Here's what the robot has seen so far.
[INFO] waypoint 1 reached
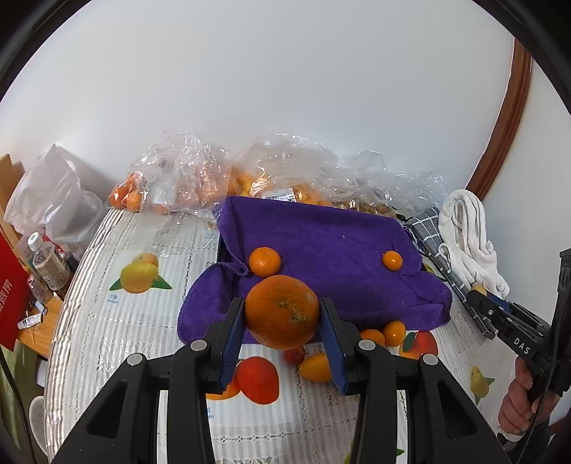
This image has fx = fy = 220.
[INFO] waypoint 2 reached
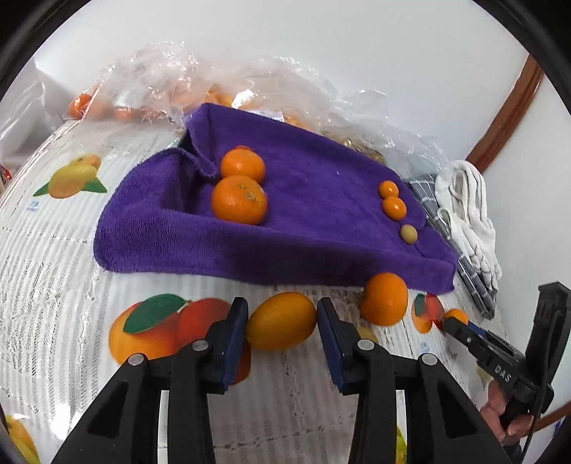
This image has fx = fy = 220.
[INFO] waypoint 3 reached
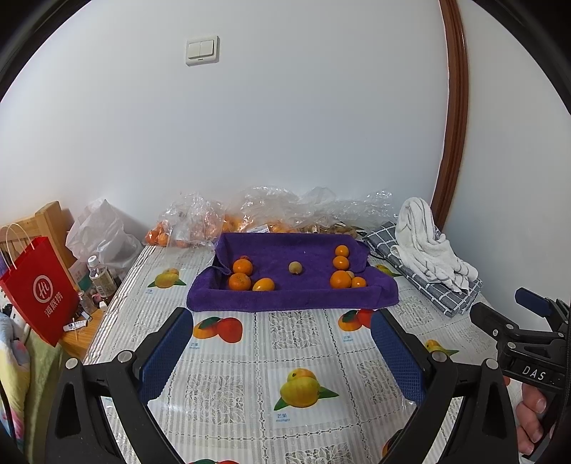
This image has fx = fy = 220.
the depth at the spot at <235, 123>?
50.5 cm
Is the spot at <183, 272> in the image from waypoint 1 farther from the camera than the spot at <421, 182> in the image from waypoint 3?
no
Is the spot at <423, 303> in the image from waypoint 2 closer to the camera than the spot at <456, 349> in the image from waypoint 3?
yes
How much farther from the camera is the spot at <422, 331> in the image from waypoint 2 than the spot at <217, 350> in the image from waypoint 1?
11.0 cm
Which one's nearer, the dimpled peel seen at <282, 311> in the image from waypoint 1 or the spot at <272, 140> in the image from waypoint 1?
the dimpled peel seen at <282, 311> in the image from waypoint 1
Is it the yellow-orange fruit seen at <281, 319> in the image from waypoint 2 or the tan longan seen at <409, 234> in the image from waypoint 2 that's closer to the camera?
the yellow-orange fruit
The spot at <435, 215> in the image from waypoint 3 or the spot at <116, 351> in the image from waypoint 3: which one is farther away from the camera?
the spot at <435, 215> in the image from waypoint 3
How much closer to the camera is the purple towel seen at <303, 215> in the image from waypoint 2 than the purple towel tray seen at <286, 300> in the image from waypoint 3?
17.0 cm
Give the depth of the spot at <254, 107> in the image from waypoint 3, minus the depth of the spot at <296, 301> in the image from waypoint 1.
38.0 cm
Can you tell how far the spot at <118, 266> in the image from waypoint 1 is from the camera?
23.8 cm
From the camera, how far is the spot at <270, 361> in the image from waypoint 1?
20.8 cm
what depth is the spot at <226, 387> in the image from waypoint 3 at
24.8 cm
